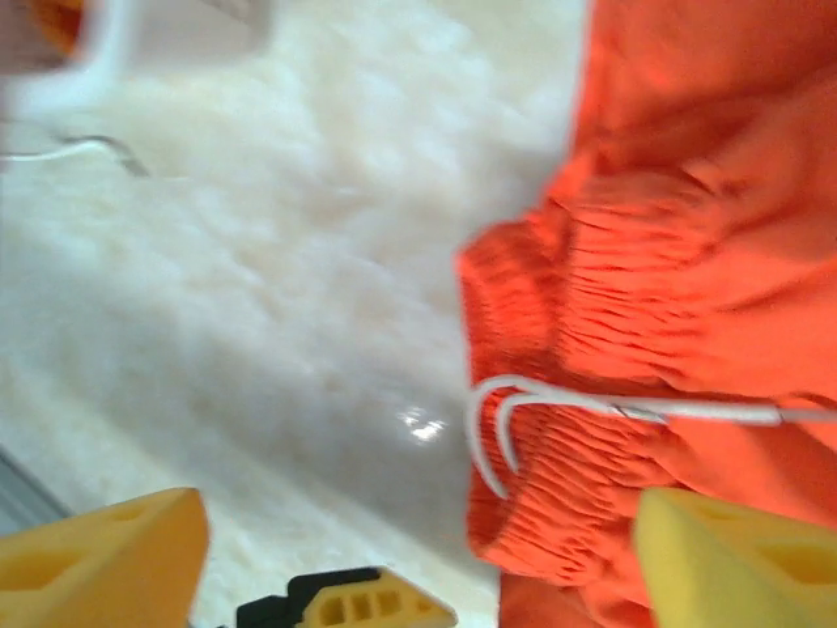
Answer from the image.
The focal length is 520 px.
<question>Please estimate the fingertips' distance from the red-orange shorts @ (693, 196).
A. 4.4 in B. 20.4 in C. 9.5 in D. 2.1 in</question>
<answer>A</answer>
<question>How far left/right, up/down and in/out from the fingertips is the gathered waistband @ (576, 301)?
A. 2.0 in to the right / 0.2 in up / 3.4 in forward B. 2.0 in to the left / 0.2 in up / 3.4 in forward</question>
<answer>A</answer>
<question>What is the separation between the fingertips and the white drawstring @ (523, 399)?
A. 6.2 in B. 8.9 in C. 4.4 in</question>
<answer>C</answer>
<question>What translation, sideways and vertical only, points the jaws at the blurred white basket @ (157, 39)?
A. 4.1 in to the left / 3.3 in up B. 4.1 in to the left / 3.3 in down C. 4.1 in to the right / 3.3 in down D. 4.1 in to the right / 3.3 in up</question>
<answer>A</answer>
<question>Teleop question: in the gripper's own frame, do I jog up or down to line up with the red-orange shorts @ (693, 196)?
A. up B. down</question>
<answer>A</answer>
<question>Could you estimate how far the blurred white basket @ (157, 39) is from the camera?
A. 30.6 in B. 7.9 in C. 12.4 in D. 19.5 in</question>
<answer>B</answer>
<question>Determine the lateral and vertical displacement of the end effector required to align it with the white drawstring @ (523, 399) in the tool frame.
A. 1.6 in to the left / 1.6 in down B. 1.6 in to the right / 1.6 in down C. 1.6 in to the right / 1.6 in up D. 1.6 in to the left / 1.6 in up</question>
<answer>B</answer>
